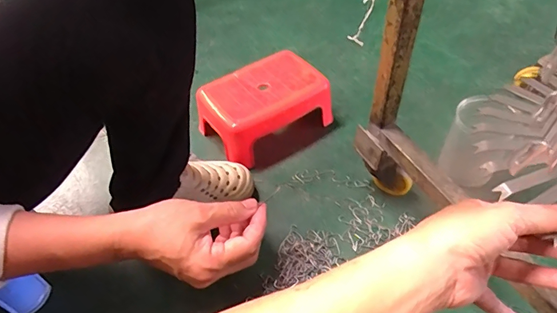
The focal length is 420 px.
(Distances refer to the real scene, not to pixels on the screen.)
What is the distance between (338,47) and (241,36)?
0.28 m

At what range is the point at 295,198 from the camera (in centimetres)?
76.7

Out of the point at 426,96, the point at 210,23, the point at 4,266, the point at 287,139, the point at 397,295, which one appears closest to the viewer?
the point at 397,295

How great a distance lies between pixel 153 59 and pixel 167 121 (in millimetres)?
106

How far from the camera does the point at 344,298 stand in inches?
9.36

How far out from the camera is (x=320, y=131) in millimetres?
882

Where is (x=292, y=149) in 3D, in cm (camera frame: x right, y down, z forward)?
(2.9, -1.6, 87.7)

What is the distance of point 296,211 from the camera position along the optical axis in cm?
74.9

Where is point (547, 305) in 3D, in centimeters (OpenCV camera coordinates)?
(29.5, 16.3, 45.8)

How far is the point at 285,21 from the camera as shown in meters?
1.22

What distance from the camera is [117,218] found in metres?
0.34

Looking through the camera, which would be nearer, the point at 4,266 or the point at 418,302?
the point at 418,302

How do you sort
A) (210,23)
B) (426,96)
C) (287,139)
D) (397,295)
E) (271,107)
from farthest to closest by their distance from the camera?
(210,23), (426,96), (287,139), (271,107), (397,295)

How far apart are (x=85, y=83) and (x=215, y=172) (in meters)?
0.30

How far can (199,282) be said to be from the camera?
335mm

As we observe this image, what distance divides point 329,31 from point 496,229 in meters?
0.94

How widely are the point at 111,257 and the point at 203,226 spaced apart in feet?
0.26

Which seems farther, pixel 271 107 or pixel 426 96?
pixel 426 96

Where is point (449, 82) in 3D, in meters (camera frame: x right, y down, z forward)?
(0.403, -0.175, 0.985)

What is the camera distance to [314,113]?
86.0 centimetres

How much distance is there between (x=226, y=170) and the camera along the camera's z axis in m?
0.74

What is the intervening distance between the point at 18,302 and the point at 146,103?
379mm

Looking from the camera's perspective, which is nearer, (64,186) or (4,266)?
(4,266)
